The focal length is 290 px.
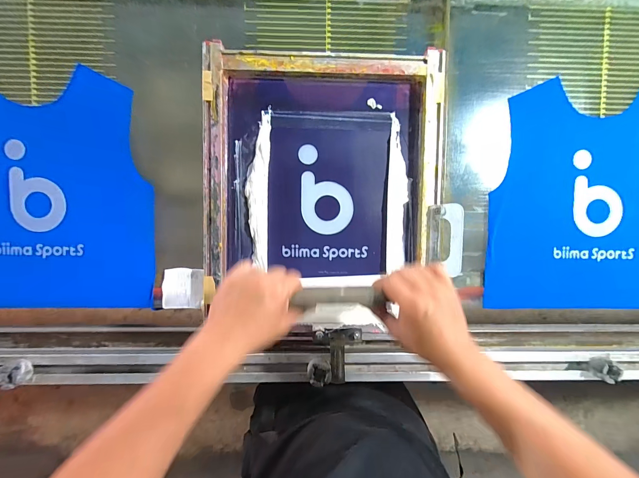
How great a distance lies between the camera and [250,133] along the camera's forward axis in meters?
0.51

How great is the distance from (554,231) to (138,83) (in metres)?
0.80

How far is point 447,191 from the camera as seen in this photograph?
21.23 inches

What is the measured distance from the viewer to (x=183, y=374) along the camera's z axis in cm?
29.0

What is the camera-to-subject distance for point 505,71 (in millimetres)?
530

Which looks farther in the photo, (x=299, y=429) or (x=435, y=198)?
(x=435, y=198)

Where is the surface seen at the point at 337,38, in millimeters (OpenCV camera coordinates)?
(31, -347, 516)

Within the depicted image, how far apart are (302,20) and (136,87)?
0.32 meters

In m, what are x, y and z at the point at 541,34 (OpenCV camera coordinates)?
(0.390, -0.359, 0.524)

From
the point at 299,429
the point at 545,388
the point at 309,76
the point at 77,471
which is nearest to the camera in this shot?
the point at 77,471

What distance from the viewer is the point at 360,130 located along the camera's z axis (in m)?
0.52

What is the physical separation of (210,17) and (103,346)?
23.77 inches

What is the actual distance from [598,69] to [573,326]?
1.553ft

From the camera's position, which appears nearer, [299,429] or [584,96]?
[299,429]

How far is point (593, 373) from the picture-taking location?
1.658 feet

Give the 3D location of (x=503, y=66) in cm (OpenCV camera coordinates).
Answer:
(32.8, -30.7, 53.0)

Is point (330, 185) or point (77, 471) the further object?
point (330, 185)

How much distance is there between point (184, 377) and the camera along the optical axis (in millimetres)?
289

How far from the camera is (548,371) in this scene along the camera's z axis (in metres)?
0.54

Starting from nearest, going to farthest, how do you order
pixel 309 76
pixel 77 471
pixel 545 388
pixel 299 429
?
pixel 77 471 → pixel 299 429 → pixel 309 76 → pixel 545 388

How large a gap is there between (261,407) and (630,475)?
48.6 cm

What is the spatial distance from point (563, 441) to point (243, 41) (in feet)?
2.27

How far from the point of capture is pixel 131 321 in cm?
127.2
